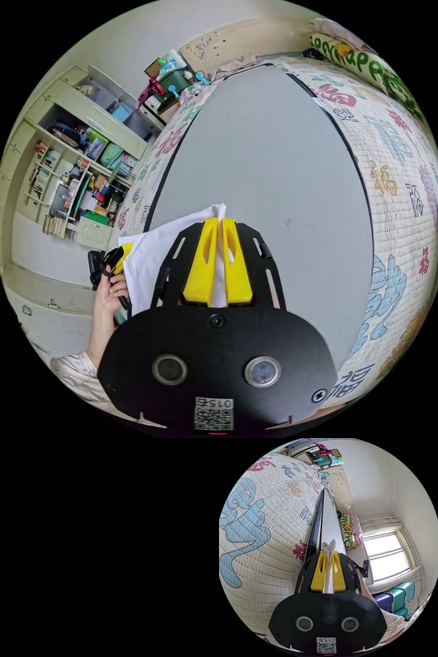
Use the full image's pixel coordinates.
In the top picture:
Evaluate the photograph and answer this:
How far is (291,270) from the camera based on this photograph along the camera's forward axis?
0.600ft

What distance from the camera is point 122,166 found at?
7.438 ft

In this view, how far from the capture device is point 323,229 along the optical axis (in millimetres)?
173

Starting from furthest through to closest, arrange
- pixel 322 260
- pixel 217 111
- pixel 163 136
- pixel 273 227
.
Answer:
pixel 163 136
pixel 217 111
pixel 273 227
pixel 322 260

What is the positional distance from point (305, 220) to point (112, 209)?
371.9 centimetres

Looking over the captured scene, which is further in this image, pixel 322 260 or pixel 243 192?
pixel 243 192

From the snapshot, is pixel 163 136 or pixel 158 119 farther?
pixel 158 119

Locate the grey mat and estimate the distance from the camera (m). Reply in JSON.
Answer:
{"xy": [272, 159], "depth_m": 0.263}

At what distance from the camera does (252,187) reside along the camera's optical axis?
0.882 feet

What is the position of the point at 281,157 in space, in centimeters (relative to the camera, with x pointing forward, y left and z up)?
(25.3, -14.1, 15.1)

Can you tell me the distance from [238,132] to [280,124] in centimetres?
13.3

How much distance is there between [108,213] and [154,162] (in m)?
2.896

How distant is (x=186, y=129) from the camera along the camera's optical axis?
2.147 ft

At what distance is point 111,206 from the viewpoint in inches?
99.76

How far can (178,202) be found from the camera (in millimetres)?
392

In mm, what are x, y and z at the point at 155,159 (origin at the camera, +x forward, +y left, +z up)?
(728, 421, 422)

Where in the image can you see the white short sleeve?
(151,260)

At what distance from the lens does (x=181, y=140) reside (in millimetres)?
595

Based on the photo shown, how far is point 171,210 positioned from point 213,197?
15.7cm
